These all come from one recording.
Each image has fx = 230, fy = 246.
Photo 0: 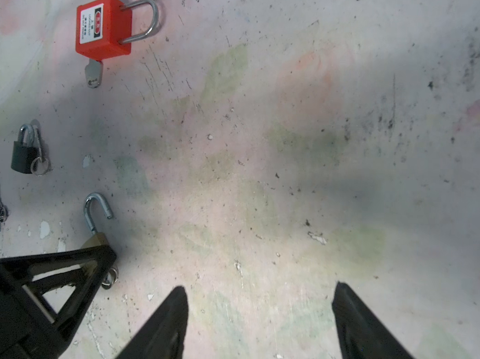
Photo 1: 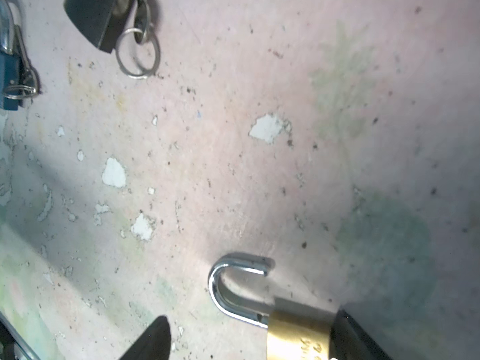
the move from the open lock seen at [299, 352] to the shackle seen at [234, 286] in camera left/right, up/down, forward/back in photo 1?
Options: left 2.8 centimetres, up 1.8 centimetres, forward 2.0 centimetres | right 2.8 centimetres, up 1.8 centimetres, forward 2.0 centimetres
left 2.8 centimetres, up 1.8 centimetres, forward 2.0 centimetres
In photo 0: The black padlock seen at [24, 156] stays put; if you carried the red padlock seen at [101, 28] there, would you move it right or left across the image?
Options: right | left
left
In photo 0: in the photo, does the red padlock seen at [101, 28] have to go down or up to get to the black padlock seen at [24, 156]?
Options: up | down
down
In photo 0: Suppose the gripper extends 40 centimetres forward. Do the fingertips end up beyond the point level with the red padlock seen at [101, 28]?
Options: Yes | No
Yes
